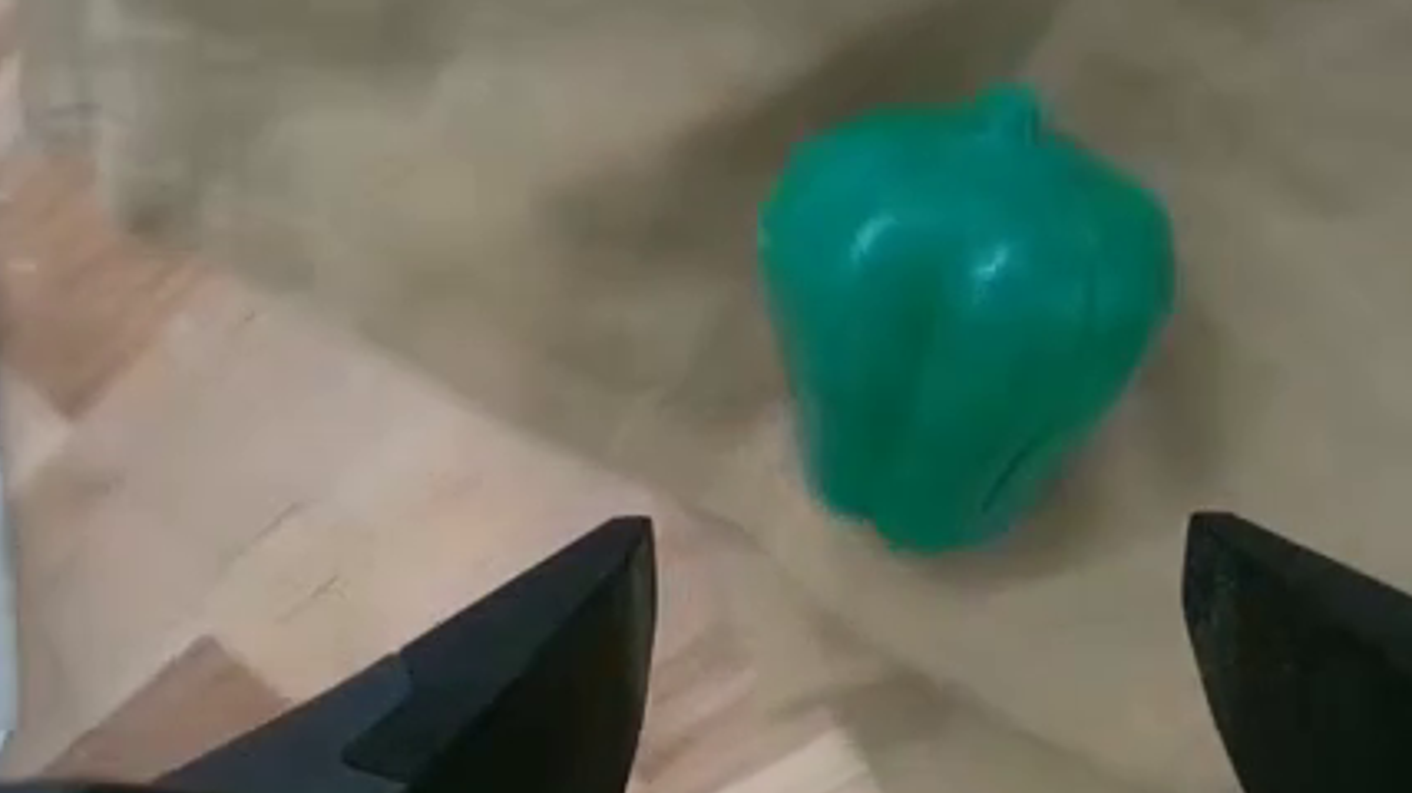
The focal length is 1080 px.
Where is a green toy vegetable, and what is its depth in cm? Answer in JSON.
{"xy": [960, 242], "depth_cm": 11.2}
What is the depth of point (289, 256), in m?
0.169
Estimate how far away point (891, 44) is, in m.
0.134
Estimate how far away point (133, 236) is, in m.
0.176
